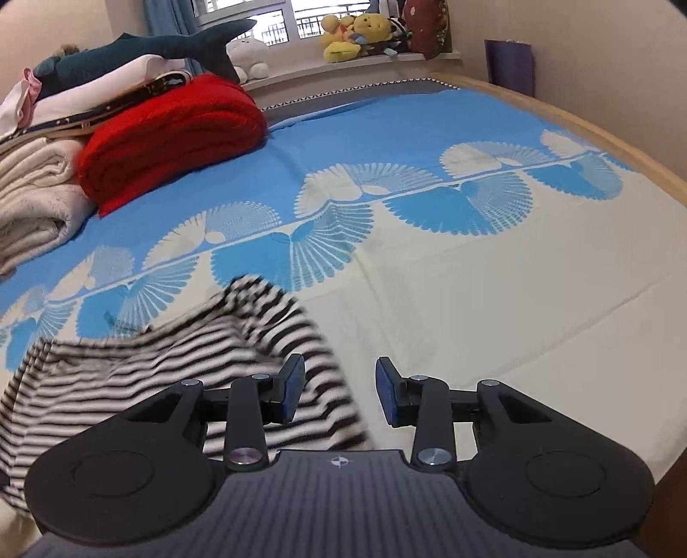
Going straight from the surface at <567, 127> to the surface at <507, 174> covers 41.7 cm.
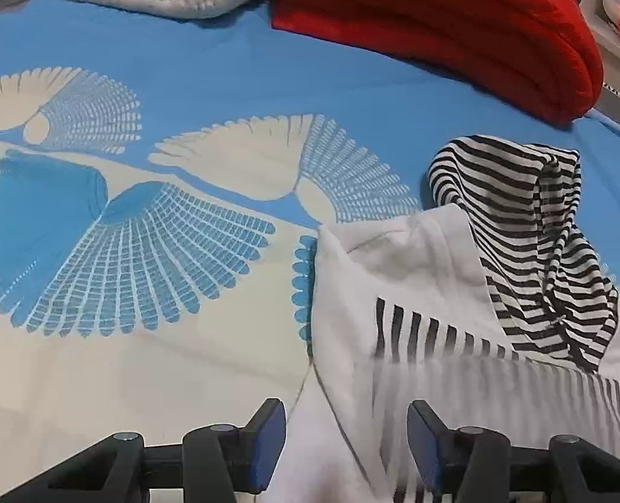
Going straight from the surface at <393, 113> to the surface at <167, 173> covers 29.0 cm.
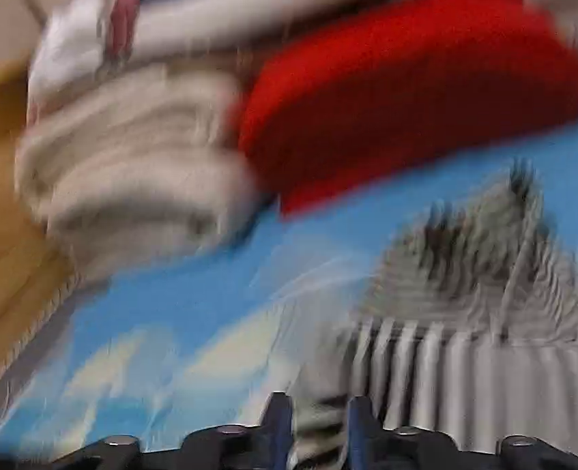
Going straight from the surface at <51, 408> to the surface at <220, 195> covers 47.0 cm.
